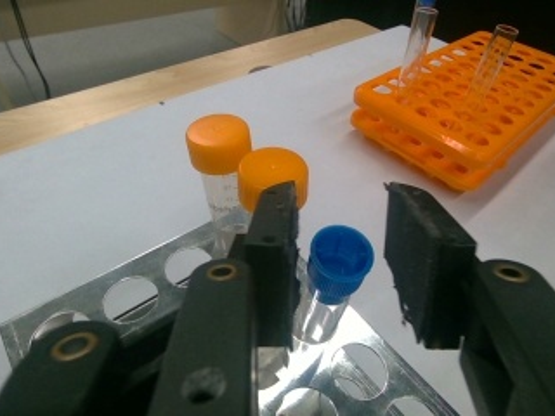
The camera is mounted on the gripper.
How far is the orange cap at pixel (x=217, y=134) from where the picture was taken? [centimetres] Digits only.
11.9

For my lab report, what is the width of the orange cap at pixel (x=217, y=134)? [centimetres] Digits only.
1.9

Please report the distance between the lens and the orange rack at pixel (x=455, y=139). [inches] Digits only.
10.8

